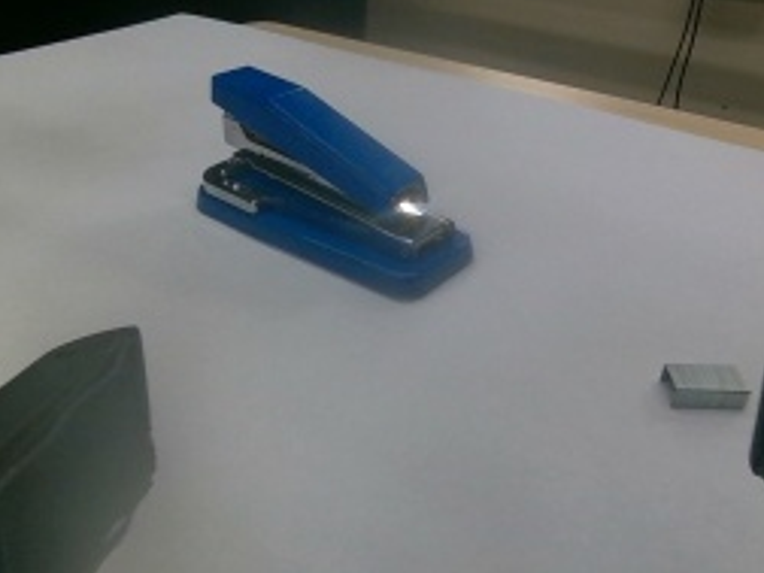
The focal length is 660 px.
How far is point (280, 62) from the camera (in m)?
0.514
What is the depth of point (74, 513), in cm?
6.8
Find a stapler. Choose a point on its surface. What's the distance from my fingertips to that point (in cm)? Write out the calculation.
Where the fingertips would meet: at (442, 346), depth ≈ 11.2 cm
Stapler: at (313, 189), depth ≈ 28.3 cm
Ahead = object depth - fingertip depth = 28.3 - 11.2 = 17.1 cm
Right of the fingertips ≈ -4.2 cm
Down from the fingertips ≈ -5.8 cm
Total distance = √(ahead² + right² + down²) = √(17.1² + (-4.2)² + (-5.8)²) = 18.5 cm
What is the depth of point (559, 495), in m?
0.183
